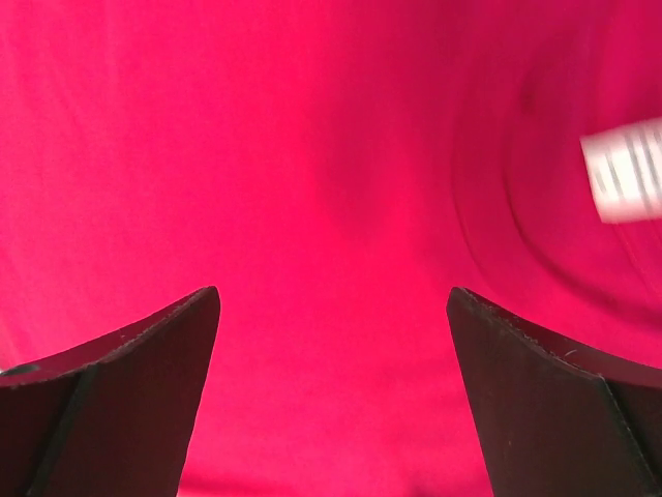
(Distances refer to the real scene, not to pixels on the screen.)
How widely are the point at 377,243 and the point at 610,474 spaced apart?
133 mm

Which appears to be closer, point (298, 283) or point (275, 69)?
point (275, 69)

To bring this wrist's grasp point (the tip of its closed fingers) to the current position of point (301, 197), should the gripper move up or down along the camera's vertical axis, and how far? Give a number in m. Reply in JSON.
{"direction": "up", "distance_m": 0.043}

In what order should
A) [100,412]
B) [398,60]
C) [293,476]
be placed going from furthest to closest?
[293,476] > [398,60] > [100,412]

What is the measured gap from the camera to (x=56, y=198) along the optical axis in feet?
0.95

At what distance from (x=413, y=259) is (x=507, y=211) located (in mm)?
45

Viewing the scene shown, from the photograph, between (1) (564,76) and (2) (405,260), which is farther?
(2) (405,260)

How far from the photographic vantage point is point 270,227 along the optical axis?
213 mm

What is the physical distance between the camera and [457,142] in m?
0.16

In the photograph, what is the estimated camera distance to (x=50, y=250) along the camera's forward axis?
0.32 metres

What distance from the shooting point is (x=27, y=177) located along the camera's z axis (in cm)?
29.4

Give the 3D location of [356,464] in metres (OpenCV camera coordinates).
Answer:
(0.013, 0.134, 0.254)

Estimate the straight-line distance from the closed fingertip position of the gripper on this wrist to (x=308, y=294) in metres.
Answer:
0.07

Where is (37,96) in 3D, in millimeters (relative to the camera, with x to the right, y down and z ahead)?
(-192, -100, 258)

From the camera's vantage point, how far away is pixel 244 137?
0.659 feet

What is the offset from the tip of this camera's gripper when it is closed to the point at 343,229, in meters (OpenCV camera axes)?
(0.005, -0.027, 0.045)

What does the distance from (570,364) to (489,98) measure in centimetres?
10.6

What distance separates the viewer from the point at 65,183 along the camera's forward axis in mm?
277

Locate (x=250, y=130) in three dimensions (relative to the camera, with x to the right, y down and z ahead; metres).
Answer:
(-0.042, -0.059, 0.198)

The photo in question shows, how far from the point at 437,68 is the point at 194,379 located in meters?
0.14

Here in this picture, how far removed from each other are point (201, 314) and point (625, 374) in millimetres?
112

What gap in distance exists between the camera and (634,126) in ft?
0.43

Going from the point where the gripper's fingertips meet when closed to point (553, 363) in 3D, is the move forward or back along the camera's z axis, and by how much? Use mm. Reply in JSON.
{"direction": "back", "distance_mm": 70}

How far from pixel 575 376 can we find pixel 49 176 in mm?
332

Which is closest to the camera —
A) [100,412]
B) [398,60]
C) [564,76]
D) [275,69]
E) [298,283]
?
[100,412]

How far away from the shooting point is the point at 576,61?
133 mm

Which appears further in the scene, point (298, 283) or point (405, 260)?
point (298, 283)
